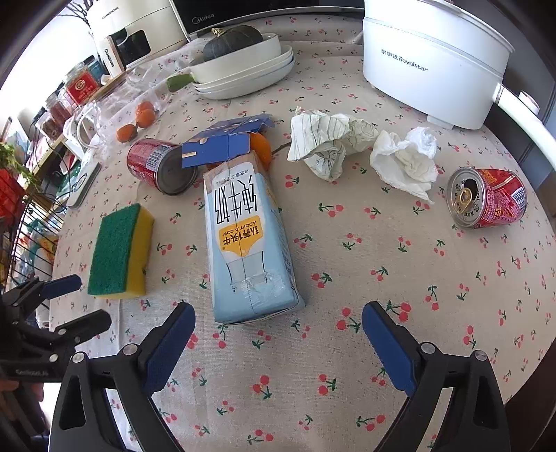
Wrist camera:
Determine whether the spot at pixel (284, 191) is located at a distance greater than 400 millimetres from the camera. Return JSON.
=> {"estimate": false}
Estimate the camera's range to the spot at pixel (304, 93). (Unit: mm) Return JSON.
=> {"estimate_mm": 238}
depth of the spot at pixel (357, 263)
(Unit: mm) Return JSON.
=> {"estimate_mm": 135}
